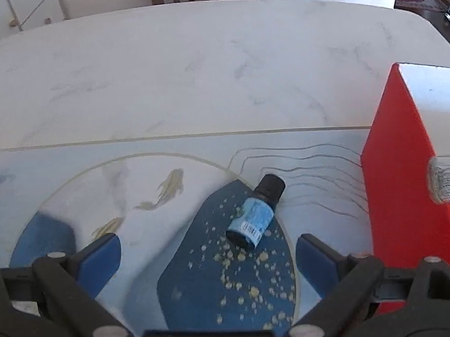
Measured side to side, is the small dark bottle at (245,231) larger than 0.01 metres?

yes

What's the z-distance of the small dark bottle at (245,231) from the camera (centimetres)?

23 centimetres

